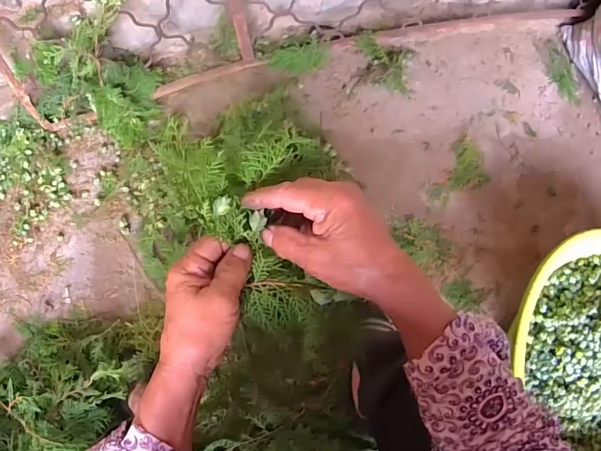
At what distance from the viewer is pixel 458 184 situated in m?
0.916

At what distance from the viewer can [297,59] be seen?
984 mm

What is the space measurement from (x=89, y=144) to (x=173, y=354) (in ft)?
2.618

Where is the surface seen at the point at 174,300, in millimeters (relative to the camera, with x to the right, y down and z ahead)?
(-92, 56, 311)

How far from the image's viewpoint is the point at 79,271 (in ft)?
2.702

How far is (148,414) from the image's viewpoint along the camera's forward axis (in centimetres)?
29.6

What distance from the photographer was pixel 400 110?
98.6cm

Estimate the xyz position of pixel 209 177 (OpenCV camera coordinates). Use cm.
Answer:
(-6.9, -3.6, 32.7)

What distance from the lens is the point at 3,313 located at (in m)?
0.778

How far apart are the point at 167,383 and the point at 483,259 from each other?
0.738 metres

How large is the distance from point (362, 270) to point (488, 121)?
0.841m

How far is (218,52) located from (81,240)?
1.763 ft

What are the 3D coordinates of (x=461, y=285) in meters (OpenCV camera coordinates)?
(0.328, 0.120, 0.835)

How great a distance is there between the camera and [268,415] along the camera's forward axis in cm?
70.3

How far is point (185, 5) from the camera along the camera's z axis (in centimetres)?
87.7

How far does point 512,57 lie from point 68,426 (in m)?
1.354

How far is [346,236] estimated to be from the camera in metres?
0.303
